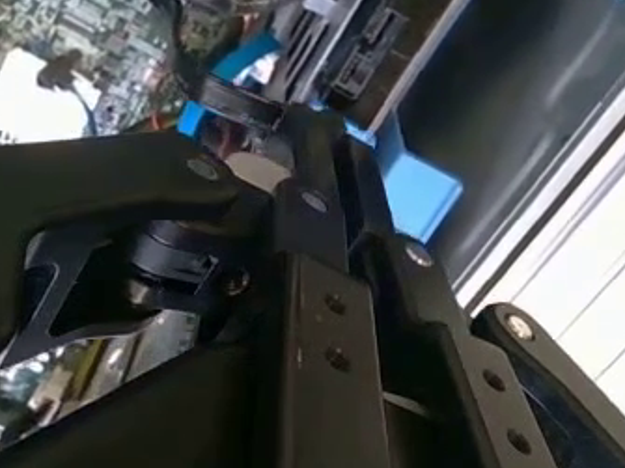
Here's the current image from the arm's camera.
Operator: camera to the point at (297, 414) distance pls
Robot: 0.075 m
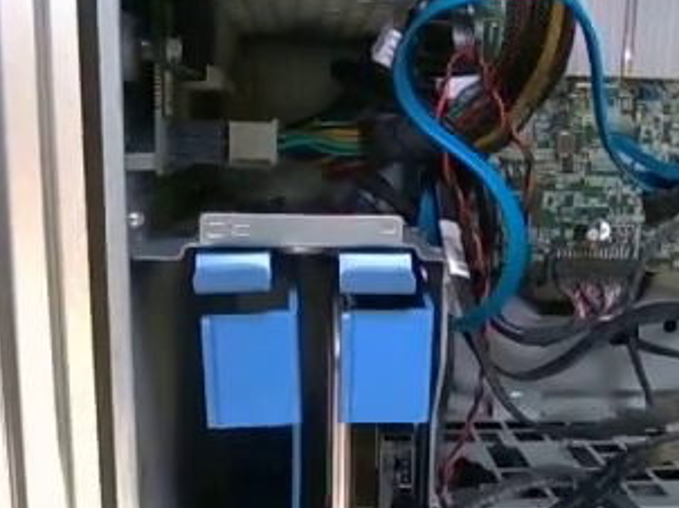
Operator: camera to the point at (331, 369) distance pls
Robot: 0.208 m
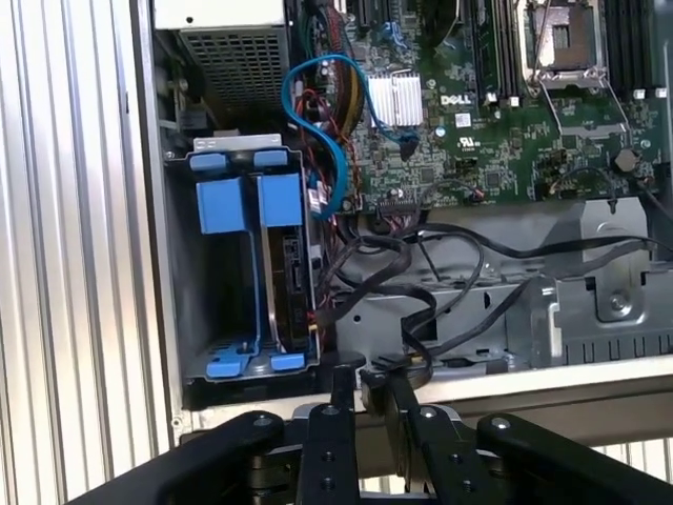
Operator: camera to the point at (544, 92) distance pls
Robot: 0.356 m
